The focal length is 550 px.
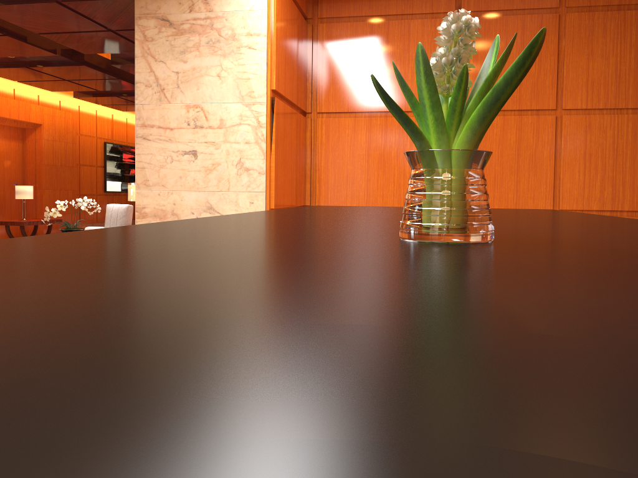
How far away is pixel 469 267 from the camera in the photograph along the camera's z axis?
40 cm

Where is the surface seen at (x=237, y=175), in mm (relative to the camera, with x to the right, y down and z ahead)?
(-552, -281, 3720)

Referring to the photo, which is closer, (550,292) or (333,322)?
(333,322)

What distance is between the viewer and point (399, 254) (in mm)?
479

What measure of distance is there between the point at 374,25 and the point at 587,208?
2.28m

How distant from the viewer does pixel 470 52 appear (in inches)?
24.1

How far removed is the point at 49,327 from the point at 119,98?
13367mm

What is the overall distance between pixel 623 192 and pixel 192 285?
4.72 m

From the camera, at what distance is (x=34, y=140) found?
1307 centimetres

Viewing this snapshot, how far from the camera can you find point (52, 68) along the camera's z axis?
9.47m

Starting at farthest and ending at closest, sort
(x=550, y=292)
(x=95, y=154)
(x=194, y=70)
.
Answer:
(x=95, y=154)
(x=194, y=70)
(x=550, y=292)

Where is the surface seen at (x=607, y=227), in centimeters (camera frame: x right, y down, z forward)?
(49, 2, 93)

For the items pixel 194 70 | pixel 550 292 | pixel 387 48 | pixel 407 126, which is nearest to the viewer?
pixel 550 292

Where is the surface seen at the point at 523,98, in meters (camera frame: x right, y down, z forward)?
(1.64, -0.96, 4.44)

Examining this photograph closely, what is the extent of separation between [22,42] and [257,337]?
907cm

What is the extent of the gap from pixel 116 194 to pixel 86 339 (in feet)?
57.5

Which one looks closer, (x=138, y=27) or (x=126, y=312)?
(x=126, y=312)

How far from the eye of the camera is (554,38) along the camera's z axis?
14.4 ft

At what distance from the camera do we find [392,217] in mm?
1216

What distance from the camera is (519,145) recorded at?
4.46 metres

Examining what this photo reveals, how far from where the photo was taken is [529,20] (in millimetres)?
4405

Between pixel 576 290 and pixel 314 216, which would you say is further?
pixel 314 216

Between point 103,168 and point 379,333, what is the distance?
16.9m
